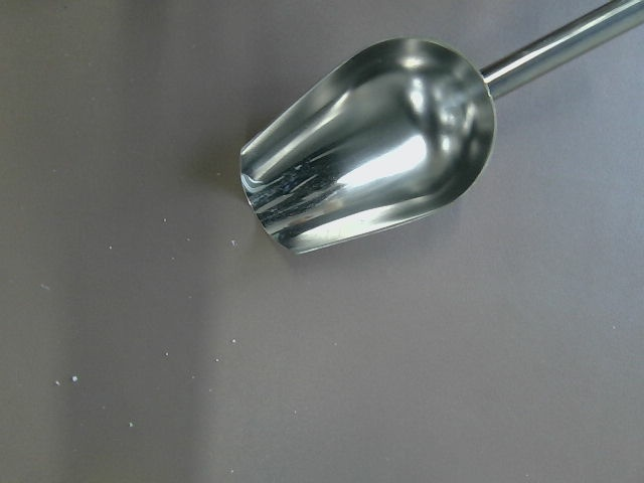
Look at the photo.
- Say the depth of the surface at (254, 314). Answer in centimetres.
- Around 29.7 centimetres.
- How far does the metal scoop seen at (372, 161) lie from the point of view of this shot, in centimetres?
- Around 27.0 centimetres.
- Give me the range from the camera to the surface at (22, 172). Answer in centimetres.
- Around 28.1 centimetres.
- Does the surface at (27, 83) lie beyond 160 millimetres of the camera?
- Yes.
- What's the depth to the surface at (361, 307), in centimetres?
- Around 30.0 centimetres.
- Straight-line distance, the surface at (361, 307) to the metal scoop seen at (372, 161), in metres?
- Around 0.094 metres.
